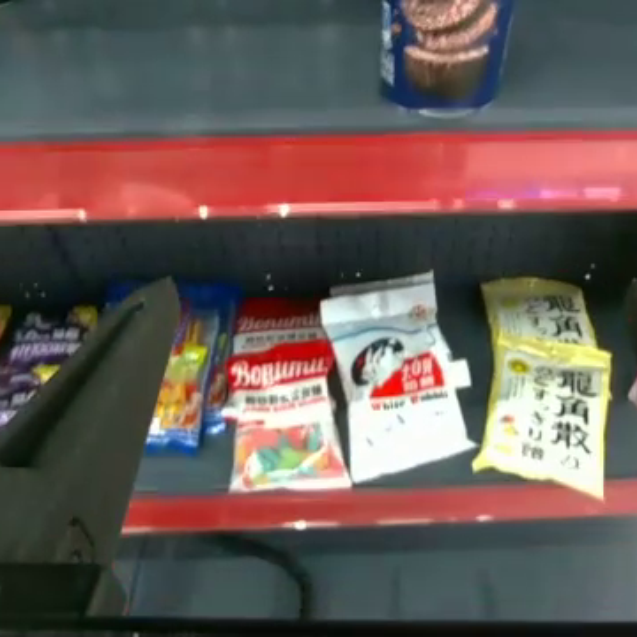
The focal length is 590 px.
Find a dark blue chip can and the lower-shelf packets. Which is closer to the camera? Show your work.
Dark blue chip can: at (445, 45), depth ≈ 28.0 cm
Lower-shelf packets: at (391, 381), depth ≈ 64.4 cm
Compare the depths: 28.0 < 64.4
Answer: dark blue chip can
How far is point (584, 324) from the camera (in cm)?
72.3
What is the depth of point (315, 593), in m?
0.904
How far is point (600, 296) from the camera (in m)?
0.773
